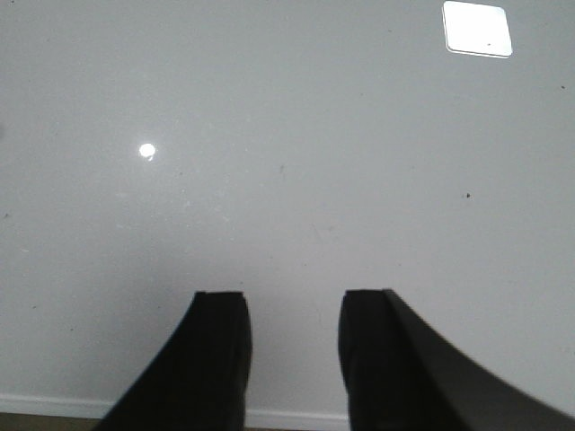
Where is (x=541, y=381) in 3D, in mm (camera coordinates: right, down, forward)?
(172, 118, 299)

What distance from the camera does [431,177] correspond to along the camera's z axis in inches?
14.16

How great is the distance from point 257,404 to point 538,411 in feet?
0.793

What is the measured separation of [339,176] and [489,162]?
128 mm

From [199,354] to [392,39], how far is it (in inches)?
15.91

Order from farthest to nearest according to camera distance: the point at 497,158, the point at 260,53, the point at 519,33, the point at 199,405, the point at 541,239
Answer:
the point at 519,33 > the point at 260,53 > the point at 497,158 > the point at 541,239 > the point at 199,405

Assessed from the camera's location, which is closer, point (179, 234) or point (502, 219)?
point (179, 234)

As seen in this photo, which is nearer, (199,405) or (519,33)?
(199,405)

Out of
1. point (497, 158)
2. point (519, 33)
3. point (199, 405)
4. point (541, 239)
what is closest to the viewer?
point (199, 405)

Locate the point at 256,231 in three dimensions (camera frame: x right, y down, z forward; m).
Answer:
(-0.021, 0.019, 0.327)

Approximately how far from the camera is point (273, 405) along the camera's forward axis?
279 millimetres

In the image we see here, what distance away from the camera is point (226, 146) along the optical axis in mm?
355

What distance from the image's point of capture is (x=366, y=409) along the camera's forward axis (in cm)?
8.0

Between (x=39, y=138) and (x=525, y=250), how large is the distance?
381mm

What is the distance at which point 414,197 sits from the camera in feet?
1.149

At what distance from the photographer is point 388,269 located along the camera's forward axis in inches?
12.71

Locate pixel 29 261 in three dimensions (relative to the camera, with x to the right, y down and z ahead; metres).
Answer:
(-0.174, 0.038, 0.303)

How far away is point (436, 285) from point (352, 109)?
16.2 cm

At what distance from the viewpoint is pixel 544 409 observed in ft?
0.208

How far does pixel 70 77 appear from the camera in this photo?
37.1 cm

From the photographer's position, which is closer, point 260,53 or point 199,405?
point 199,405

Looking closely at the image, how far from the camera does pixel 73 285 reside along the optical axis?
29.9 cm

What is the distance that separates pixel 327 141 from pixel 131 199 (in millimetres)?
161
